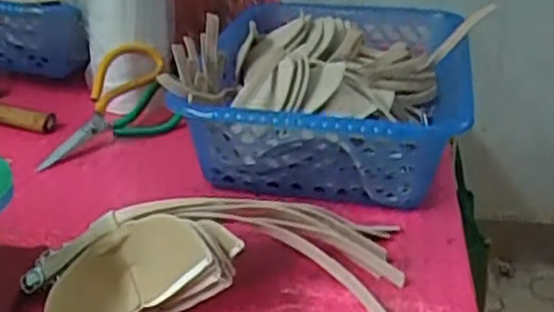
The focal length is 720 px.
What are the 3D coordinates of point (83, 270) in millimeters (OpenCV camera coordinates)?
(-135, 80, 495)

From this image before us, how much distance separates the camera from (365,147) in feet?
1.968

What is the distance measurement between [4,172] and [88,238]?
3.35 inches

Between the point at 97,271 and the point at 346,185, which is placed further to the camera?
the point at 346,185

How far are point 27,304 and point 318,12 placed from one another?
45.7 centimetres

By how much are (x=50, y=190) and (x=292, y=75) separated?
26.9cm

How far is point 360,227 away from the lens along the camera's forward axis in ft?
1.962

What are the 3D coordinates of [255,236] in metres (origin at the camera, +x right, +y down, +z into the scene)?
(-0.016, 0.060, 0.534)

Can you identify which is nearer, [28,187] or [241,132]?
[241,132]

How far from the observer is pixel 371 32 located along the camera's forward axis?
33.35 inches

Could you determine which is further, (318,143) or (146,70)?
(146,70)

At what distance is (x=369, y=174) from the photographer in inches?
24.63

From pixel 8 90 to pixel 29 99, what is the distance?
0.035 metres

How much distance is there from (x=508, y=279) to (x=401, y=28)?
3.712 feet

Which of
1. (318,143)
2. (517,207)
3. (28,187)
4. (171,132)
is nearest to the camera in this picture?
(318,143)

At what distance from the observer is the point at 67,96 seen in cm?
88.6

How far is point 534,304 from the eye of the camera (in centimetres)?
178.6

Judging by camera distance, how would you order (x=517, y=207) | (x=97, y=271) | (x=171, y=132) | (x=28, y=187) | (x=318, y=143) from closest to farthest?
(x=97, y=271) → (x=318, y=143) → (x=28, y=187) → (x=171, y=132) → (x=517, y=207)

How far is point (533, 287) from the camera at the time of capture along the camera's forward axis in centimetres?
181.5

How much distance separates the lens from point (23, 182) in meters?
0.682

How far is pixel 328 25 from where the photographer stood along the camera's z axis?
2.539ft

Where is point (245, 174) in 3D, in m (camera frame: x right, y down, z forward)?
(-0.029, 0.017, 0.654)

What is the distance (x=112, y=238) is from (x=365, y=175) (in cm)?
23.3
